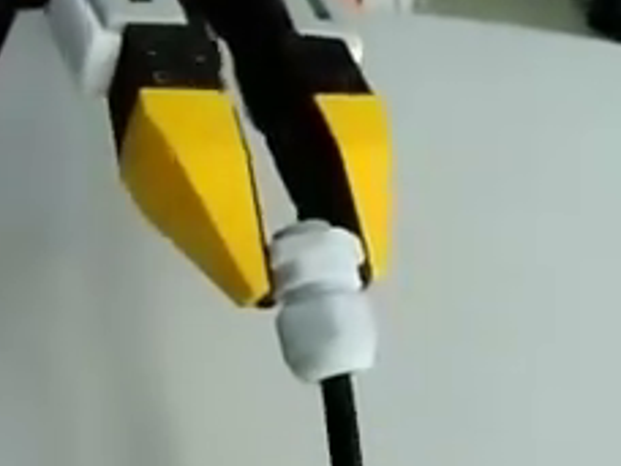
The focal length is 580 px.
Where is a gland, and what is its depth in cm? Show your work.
Pixel: (320, 306)
Endpoints: (307, 222), (334, 378)
Apparent span = √((334 - 307)² + (378 - 222)²) = 158 px
True span ≈ 3.2 cm
Distance = focal length × true span / apparent span = 580 × 3.2 / 158 = 11.7 cm
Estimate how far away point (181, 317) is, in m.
0.280
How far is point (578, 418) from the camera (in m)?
0.272
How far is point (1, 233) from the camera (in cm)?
29.6
